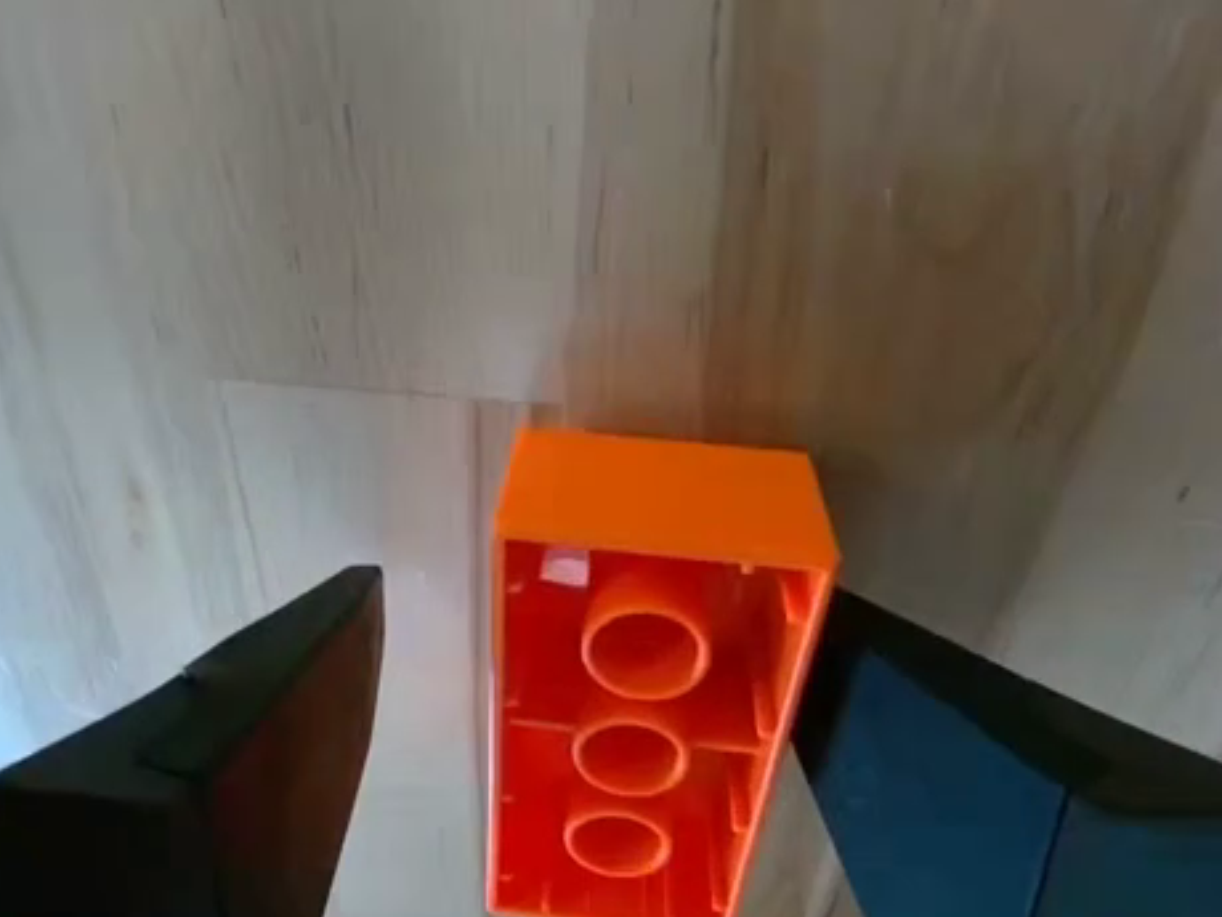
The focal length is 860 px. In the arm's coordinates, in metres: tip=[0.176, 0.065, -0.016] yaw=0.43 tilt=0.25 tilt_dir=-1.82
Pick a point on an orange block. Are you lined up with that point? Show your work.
Orange block: pixel (665, 556)
Going straight down, the gripper lands at: (595, 612)
Error right in the picture ≈ 0.007 m
Error up in the picture ≈ 0.021 m
Picture right, in the arm's axes = (cos(yaw), sin(yaw)) = (cos(0.43), sin(0.43)) = (0.909, 0.417)
Picture up, in the arm's axes = (-sin(yaw), cos(yaw)) = (-0.417, 0.909)
Move = error right * picture right + error up * picture up = 0.007 * (0.909, 0.417) + 0.021 * (-0.417, 0.909) = (-0.002, 0.022) m
New position = tip + move = (0.176, 0.065) + (-0.002, 0.022) = (0.174, 0.087) m
Distance to move = sqrt((-0.002)^2 + 0.022^2) = 0.022 m
Lined up (within 0.02 m)? 0.022 >= 0.02, so no
